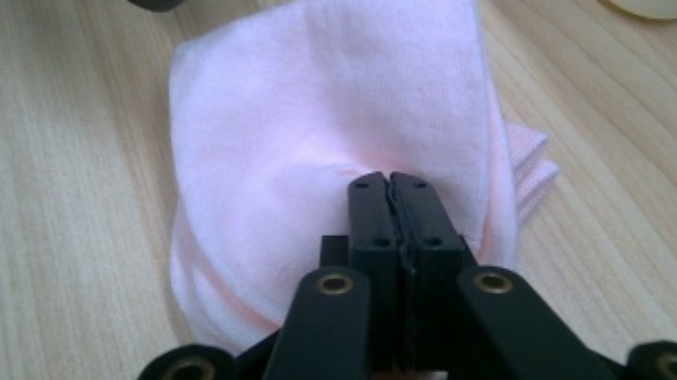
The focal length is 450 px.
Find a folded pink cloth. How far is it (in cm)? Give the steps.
Pixel: (325, 127)
Edges: (178, 205), (499, 104)
Apparent size = sqrt((499 - 178)^2 + (205 - 104)^2) = 337 px
True size: about 7.1 cm
Distance from the camera = focal length * true size / apparent size = 450 * 7.1 / 337 = 9.5 cm
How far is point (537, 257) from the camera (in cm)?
12.1
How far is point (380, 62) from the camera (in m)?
0.09
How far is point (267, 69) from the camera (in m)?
0.10
